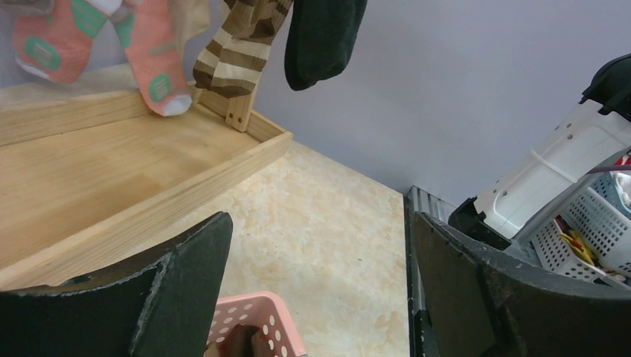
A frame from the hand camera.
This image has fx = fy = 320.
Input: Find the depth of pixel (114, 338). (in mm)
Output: Pixel (114, 338) sits about 67 millimeters away.
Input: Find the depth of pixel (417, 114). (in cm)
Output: That's 74 centimeters.
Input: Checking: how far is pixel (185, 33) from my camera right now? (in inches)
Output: I'd estimate 21 inches.
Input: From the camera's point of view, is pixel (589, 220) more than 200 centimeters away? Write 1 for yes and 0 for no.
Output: 0
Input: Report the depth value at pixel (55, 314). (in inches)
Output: Somewhere near 2 inches.
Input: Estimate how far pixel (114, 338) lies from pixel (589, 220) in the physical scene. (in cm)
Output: About 91 centimeters, straight-line.
